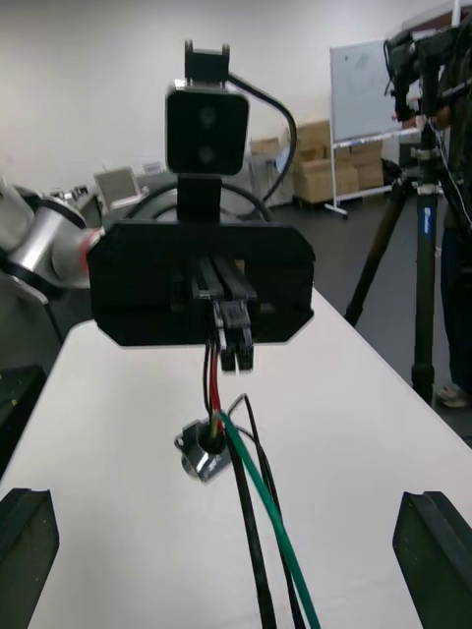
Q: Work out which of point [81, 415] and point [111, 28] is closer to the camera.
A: Point [81, 415].
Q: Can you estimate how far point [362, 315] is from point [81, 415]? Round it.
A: Approx. 2.0 metres.
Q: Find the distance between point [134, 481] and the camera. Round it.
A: Approx. 0.6 metres.
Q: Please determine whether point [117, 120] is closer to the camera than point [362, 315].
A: No.
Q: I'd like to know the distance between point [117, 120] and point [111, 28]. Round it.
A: Approx. 0.8 metres.
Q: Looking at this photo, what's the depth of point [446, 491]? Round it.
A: Approx. 0.5 metres.
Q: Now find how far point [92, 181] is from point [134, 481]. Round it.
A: Approx. 4.4 metres.
